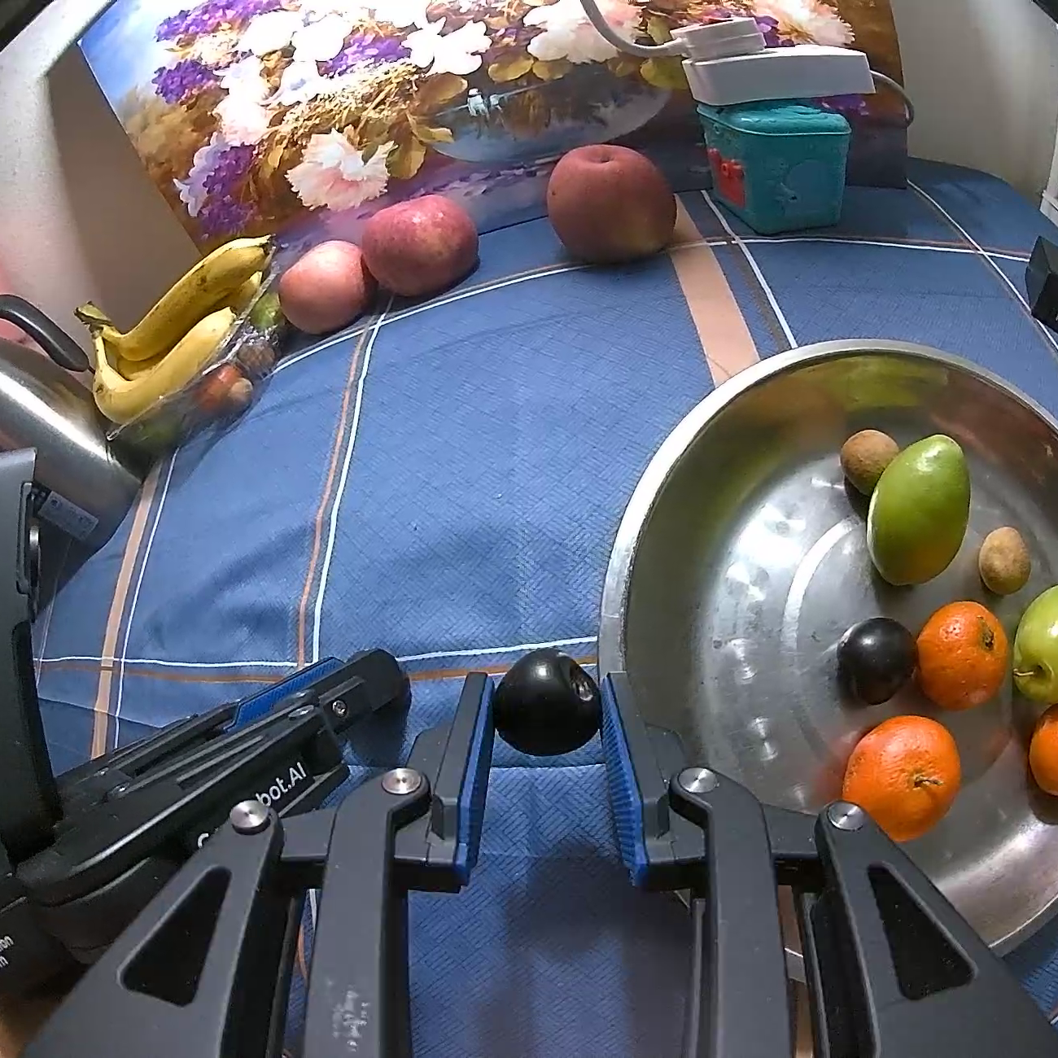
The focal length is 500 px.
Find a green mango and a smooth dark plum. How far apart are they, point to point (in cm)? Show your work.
Green mango: at (920, 509), depth ≈ 12.2 cm
Smooth dark plum: at (546, 705), depth ≈ 11.2 cm
Difference in the image plane ≈ 12.7 cm
Depth difference = 12.2 - 11.2 = 1.0 cm
Straight-line distance = √(difference in the image plane² + depth difference²) = √(12.7² + 1.0²) = 12.7 cm
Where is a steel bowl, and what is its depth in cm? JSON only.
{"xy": [630, 538], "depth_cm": 15.5}
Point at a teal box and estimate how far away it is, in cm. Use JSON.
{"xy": [776, 168], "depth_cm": 19.9}
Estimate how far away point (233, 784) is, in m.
0.091
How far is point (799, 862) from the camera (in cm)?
6.3
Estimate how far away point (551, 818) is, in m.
0.157
